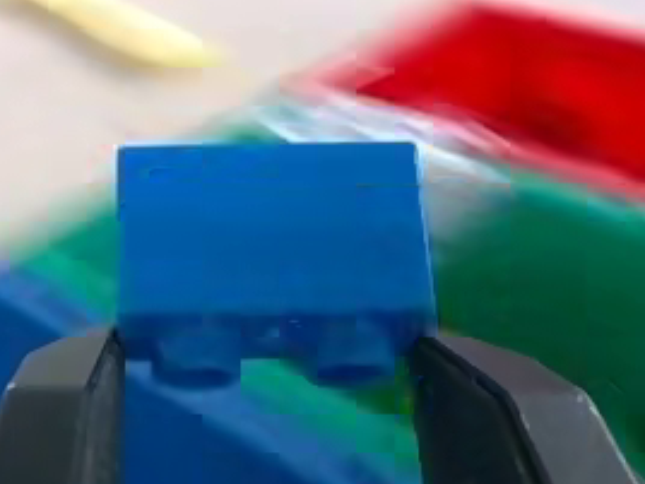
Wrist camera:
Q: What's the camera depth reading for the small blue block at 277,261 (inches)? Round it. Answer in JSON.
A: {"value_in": 4}
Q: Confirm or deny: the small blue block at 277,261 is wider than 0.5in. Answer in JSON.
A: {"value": true}
